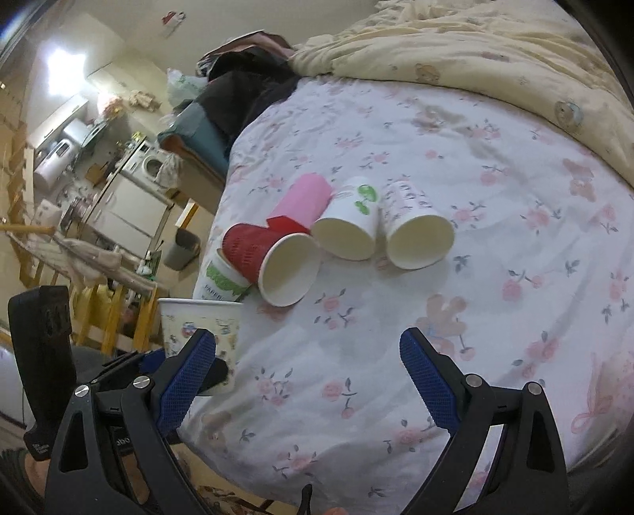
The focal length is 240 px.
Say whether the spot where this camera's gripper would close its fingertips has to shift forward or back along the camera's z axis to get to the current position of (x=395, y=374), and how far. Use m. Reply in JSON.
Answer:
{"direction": "forward", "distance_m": 0.064}

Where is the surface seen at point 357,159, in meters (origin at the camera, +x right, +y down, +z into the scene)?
(0.082, -0.169, 0.366)

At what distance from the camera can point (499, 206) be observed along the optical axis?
0.20 m

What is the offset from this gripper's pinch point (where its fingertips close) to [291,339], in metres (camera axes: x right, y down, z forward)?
(-0.019, 0.051, 0.143)

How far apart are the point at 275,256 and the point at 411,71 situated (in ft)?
1.52

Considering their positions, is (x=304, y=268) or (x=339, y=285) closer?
(x=339, y=285)

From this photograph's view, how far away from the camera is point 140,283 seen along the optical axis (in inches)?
51.34

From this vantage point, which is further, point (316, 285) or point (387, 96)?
point (387, 96)

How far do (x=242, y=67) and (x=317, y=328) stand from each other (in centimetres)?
115.0

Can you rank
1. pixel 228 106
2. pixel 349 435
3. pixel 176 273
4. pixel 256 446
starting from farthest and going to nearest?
pixel 176 273
pixel 228 106
pixel 256 446
pixel 349 435

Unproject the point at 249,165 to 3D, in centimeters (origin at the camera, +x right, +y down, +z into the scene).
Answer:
(-13.5, -23.1, 53.0)

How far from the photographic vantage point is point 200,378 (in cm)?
9.2

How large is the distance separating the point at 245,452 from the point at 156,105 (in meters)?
3.55

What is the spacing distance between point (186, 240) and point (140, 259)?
1121 mm

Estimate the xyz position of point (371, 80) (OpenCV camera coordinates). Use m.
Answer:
(0.162, -0.464, 0.474)

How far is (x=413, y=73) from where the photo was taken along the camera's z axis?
0.34m

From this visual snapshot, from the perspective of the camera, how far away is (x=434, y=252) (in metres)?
0.22

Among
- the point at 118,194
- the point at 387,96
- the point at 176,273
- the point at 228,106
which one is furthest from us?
the point at 118,194

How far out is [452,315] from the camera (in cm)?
19.2

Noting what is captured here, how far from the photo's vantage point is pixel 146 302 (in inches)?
52.78

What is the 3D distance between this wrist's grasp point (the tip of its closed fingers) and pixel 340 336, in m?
0.13

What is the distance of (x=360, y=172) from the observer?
348 millimetres

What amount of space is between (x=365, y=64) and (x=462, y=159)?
1.309ft

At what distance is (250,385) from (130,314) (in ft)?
6.68

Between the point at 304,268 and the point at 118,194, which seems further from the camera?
the point at 118,194

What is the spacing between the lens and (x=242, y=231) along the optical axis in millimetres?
306

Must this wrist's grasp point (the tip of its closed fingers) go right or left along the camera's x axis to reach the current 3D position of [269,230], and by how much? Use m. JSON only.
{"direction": "left", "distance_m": 0.045}
